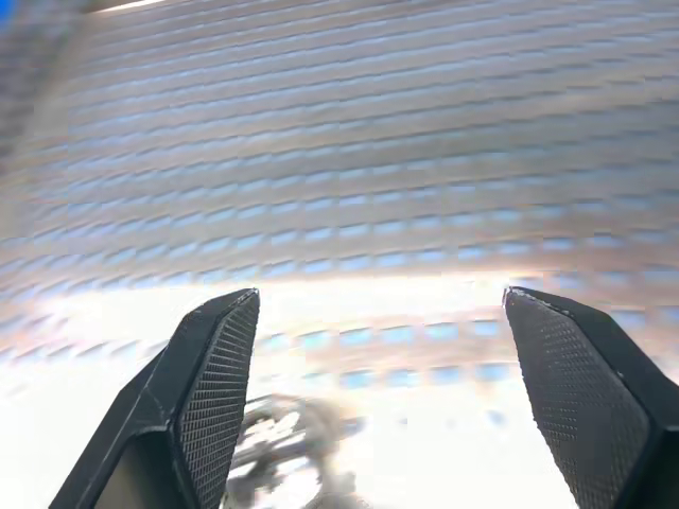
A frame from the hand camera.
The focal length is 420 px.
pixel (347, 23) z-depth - 26.7cm
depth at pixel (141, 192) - 22.8cm
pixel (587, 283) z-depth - 16.0cm
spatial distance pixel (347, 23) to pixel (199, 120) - 11.3cm
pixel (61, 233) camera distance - 22.4cm
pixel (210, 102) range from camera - 25.4cm
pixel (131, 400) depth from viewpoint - 6.2cm
